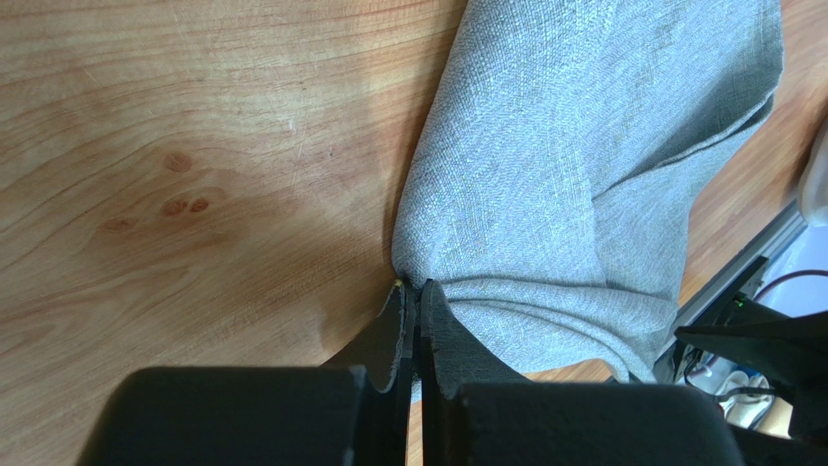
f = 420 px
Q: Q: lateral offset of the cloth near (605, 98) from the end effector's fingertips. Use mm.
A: right by 78
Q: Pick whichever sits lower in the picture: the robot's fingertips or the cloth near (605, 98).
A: the robot's fingertips
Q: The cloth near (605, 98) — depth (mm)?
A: 176
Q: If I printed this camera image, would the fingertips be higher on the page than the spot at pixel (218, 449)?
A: yes
